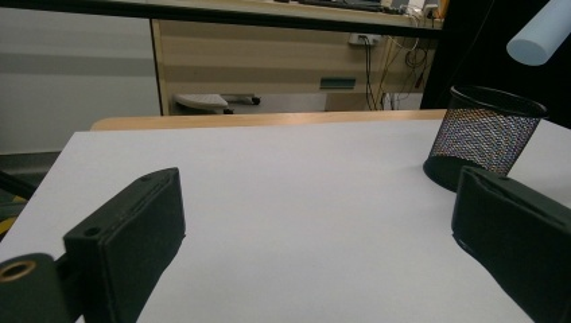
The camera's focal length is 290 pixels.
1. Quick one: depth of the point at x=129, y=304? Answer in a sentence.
The depth at the point at x=129, y=304 is 2.6 in.
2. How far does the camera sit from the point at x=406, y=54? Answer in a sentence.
The camera is separated from the point at x=406, y=54 by 63.2 in.
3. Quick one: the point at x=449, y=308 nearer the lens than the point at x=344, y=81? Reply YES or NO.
YES
